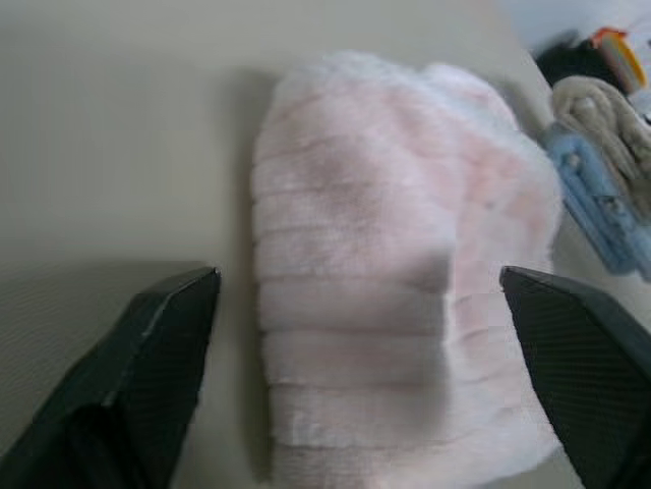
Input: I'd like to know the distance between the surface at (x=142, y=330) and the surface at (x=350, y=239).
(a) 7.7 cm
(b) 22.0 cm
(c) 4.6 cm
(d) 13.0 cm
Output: (c) 4.6 cm
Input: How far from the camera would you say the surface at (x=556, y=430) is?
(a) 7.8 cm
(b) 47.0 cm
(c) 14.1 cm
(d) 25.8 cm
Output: (a) 7.8 cm
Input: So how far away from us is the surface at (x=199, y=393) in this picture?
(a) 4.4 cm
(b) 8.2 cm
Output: (b) 8.2 cm
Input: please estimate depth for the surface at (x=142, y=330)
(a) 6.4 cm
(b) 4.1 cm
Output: (a) 6.4 cm
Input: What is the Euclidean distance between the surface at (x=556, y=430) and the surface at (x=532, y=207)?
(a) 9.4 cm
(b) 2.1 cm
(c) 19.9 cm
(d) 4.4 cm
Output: (a) 9.4 cm
